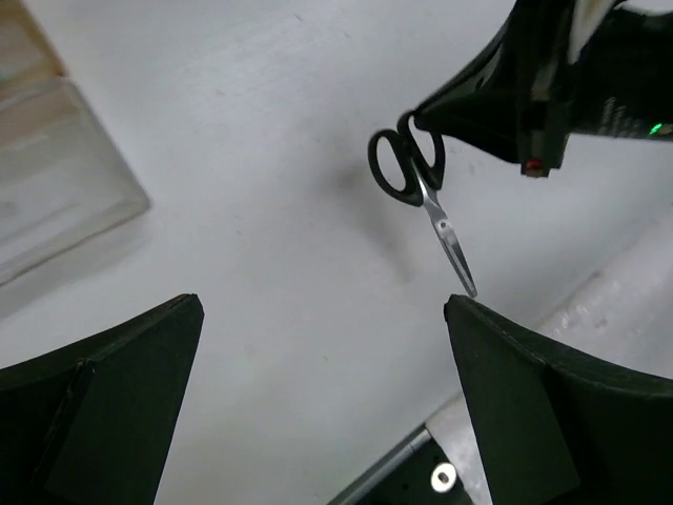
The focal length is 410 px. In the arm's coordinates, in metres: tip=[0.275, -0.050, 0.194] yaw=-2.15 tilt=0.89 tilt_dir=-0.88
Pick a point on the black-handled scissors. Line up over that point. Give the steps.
Black-handled scissors: pixel (424, 178)
Where the gripper would land: (251, 268)
Error right in the image ≈ 0.113 m
Error up in the image ≈ 0.065 m
Image right, in the arm's axes = (cos(yaw), sin(yaw)) = (cos(-2.15), sin(-2.15)) = (-0.547, -0.837)
Image up, in the arm's axes = (-sin(yaw), cos(yaw)) = (0.837, -0.547)
Move = error right * image right + error up * image up = 0.113 * (-0.547, -0.837) + 0.065 * (0.837, -0.547) = (-0.007, -0.130) m
New position = tip + move = (0.275, -0.050) + (-0.007, -0.130) = (0.268, -0.180) m
Length of the move = sqrt((-0.007)^2 + (-0.130)^2) = 0.130 m
Lined up before moving (within 0.02 m)? 0.130 >= 0.02, so no
